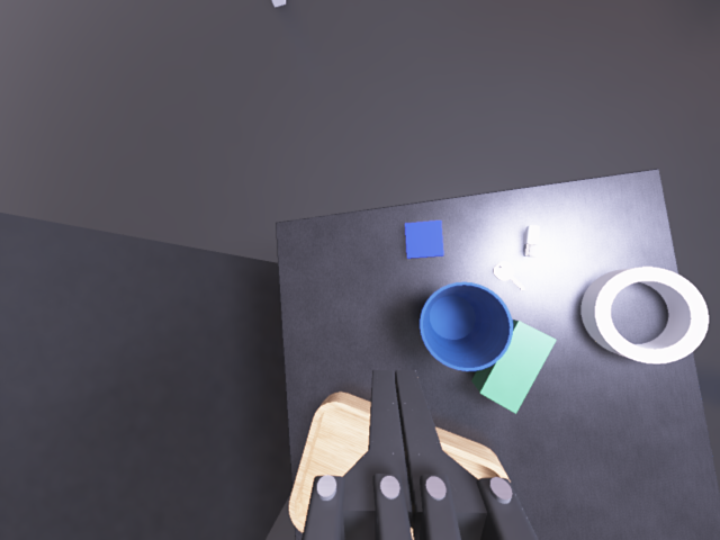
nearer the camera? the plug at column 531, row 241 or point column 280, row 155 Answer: plug at column 531, row 241
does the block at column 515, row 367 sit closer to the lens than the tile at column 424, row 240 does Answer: Yes.
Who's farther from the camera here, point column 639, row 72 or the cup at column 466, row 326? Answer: point column 639, row 72
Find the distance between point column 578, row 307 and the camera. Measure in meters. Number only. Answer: 0.312
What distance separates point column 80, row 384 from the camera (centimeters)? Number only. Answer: 34.8
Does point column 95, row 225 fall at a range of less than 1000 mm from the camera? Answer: No.
